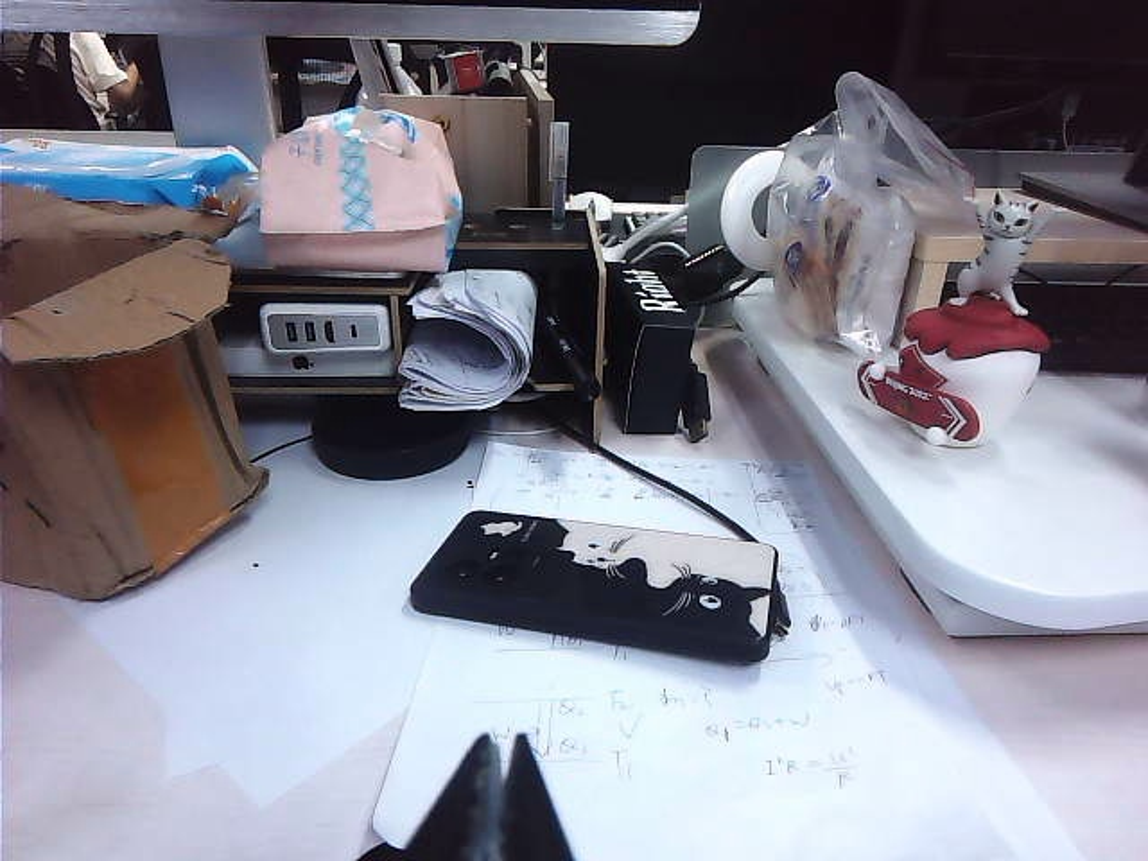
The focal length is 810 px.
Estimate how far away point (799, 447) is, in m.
0.551
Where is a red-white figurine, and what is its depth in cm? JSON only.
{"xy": [951, 368], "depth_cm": 38.6}
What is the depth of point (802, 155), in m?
0.557
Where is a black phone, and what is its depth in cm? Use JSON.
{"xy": [601, 582], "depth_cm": 38.6}
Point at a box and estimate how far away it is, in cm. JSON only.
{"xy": [108, 413], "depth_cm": 36.0}
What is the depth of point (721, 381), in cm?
65.4
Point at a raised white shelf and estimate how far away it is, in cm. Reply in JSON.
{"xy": [1005, 521], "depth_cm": 36.7}
